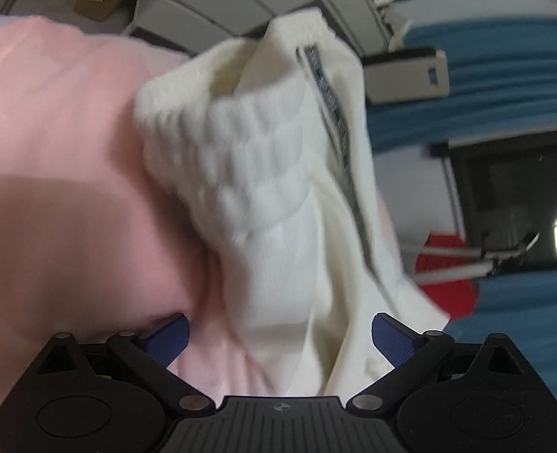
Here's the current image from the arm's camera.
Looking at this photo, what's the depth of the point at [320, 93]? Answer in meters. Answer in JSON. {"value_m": 0.310}
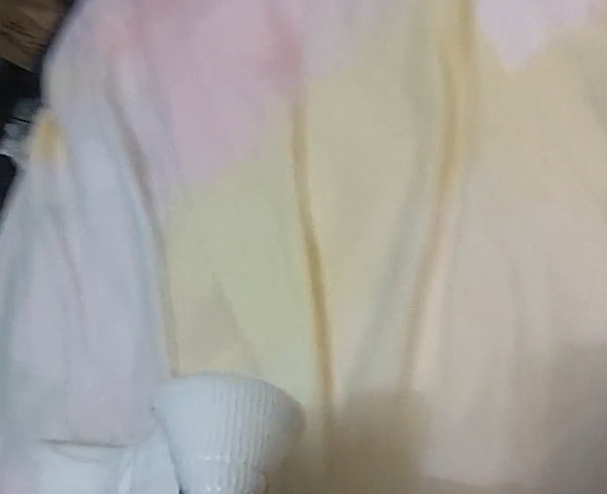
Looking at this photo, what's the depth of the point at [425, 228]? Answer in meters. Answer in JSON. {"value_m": 0.230}
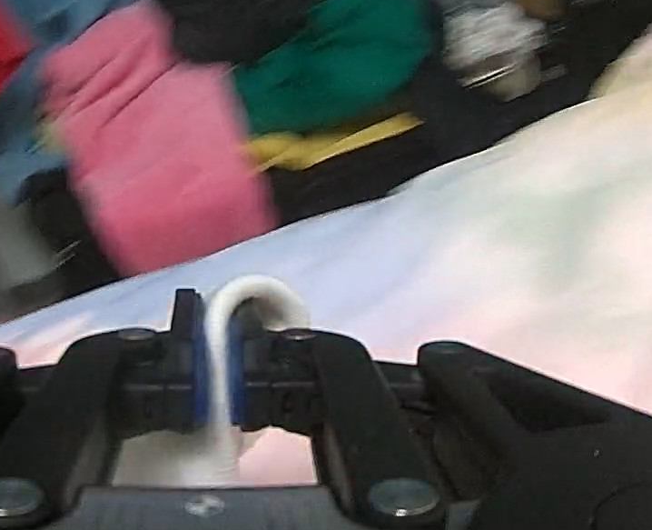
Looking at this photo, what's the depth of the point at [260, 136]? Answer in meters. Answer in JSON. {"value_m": 1.038}
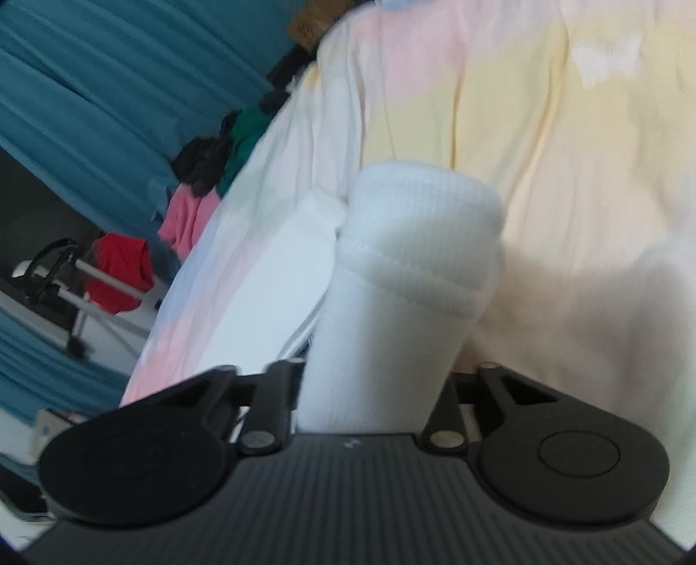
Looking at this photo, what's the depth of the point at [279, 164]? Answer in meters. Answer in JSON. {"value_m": 0.395}
